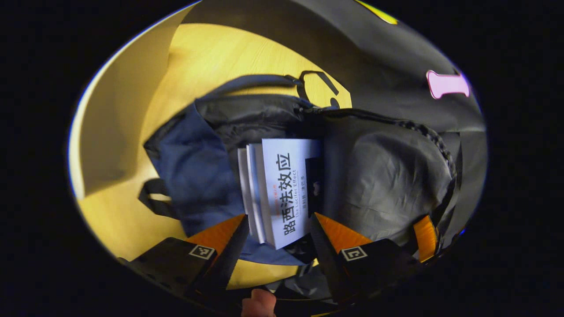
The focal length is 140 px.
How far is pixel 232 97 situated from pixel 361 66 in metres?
0.432

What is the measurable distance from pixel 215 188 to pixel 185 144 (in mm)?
78

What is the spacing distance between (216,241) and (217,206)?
9.6 centimetres

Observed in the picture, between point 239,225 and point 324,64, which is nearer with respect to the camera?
point 239,225

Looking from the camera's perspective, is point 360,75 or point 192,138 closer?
point 192,138

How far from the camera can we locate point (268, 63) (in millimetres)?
246

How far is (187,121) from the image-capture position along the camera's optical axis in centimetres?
14.0

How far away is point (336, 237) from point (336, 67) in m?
0.507

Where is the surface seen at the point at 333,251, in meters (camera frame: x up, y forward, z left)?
(-0.066, 0.067, -0.033)

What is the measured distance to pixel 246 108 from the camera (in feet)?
0.547

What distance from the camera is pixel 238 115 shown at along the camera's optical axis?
16.3 cm

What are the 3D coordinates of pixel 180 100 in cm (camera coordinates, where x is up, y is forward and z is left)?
(10.6, 15.4, 15.5)

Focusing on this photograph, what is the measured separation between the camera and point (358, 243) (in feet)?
0.232

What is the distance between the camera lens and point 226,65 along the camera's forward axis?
0.191 meters

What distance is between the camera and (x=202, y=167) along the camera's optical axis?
0.161 m

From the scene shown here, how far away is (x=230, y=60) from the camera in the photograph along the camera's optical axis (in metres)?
0.194

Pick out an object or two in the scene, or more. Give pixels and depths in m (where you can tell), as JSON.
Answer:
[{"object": "wooden table", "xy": [212, 57]}, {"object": "schoolbag", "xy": [194, 175], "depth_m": 0.154}]

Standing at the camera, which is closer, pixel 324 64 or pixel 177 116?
pixel 177 116
